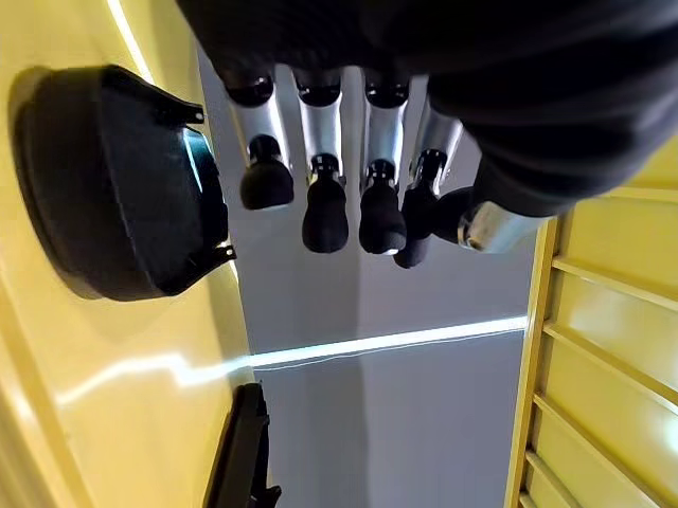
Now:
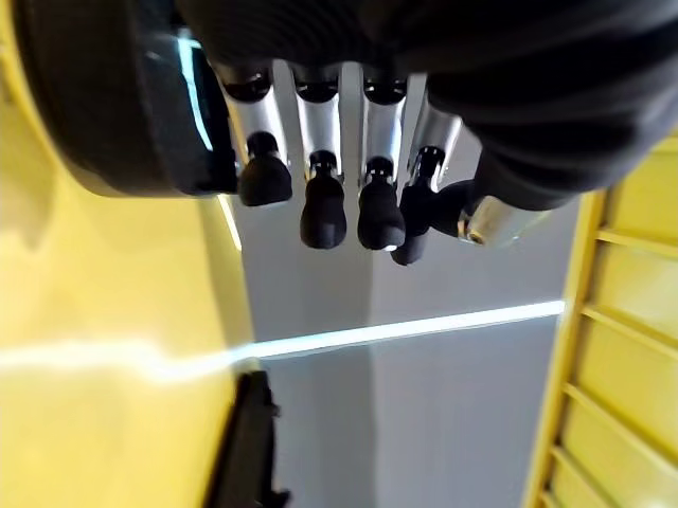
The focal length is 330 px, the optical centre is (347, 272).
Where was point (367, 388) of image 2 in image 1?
[356, 396]
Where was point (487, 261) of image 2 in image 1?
[466, 279]
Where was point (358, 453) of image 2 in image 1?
[348, 455]
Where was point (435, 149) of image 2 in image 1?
on the gripper
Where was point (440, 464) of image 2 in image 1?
[425, 465]
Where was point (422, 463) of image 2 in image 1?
[408, 464]
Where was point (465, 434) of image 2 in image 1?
[448, 437]
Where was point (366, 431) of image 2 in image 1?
[355, 434]
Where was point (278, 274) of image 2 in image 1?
[274, 293]
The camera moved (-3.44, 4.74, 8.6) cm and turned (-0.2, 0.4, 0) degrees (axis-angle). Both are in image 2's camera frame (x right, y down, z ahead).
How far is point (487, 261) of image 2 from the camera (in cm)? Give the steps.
In image 1: (466, 279)
Lens distortion: small
Without the rotation = (466, 279) rotated by (0.2, -0.4, 0) degrees = (463, 278)
Parallax in x = 463 - 487 = -24 px
Pixels from centre = 463 - 347 = 116 px
Depth = (focal length · move right - pixels from centre · move ahead) / parallax = (330 · (-3.44) - 116 · 8.6) / (-24) = (-1135.2 - 997.6) / (-24) = -2132.8 / (-24) = 88.9 cm
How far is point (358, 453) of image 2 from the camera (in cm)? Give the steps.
In image 1: (348, 455)
Lens distortion: small
Without the rotation = (348, 455) rotated by (0.2, -0.4, 0) degrees = (346, 453)
Parallax in x = 346 - 358 = -12 px
Pixels from centre = 346 - 347 = -1 px
Depth = (focal length · move right - pixels from centre · move ahead) / parallax = (330 · (-3.44) - (-1) · 8.6) / (-12) = (-1135.2 - (-8.6)) / (-12) = -1126.6 / (-12) = 93.9 cm
